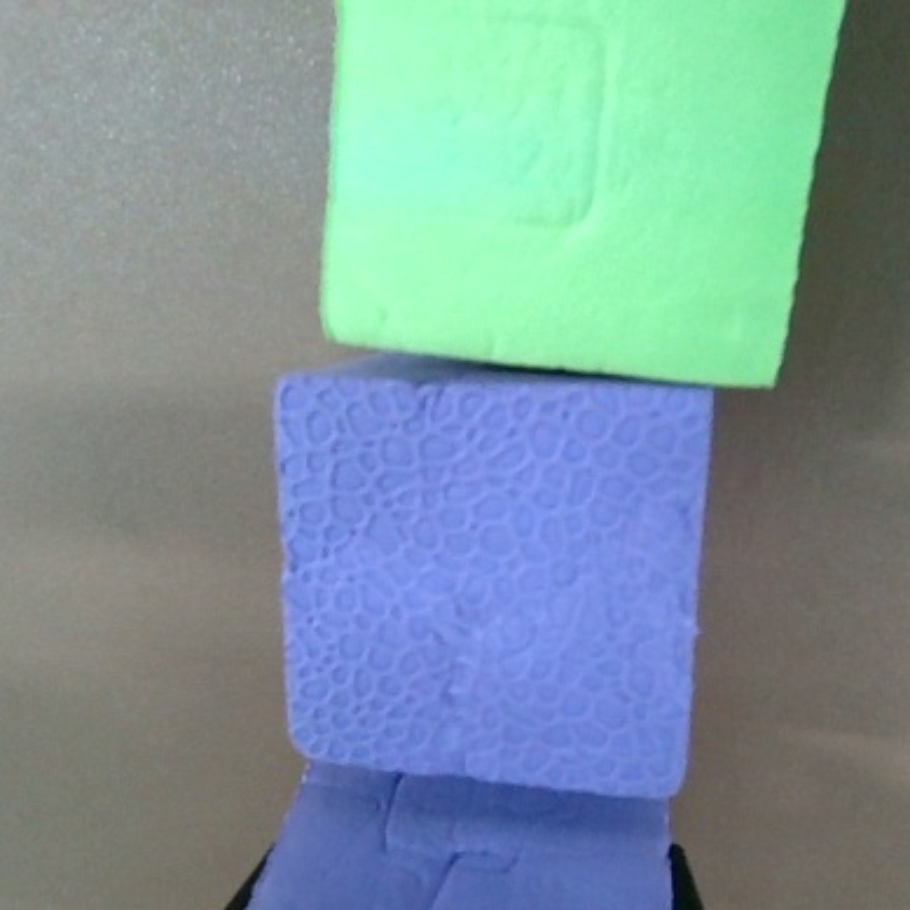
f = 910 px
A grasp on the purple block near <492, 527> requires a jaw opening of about 2.2 in.
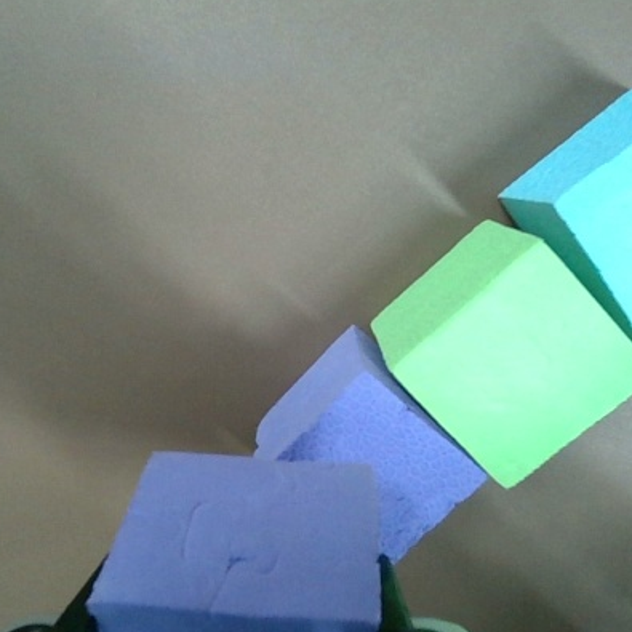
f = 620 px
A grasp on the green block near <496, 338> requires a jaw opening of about 2.3 in.
